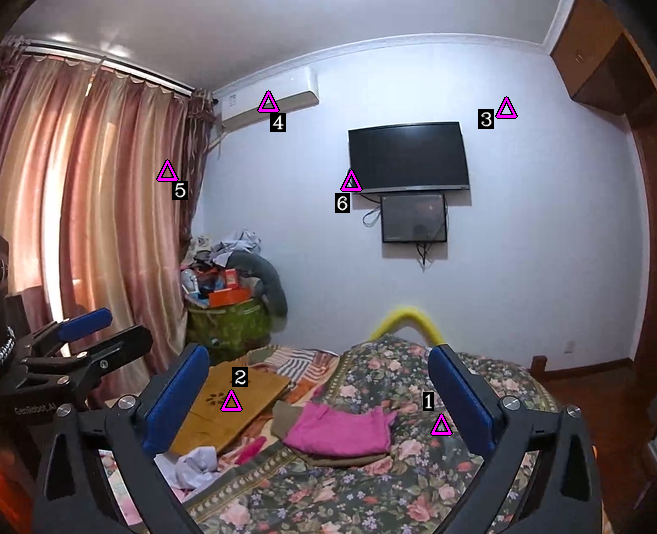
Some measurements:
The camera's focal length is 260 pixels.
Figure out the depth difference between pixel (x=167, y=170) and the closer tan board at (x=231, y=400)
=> 0.92 meters.
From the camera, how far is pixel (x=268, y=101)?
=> 1.67 meters.
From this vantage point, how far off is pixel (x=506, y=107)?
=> 1.22 meters.
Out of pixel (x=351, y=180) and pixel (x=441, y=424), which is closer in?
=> Pixel (x=441, y=424).
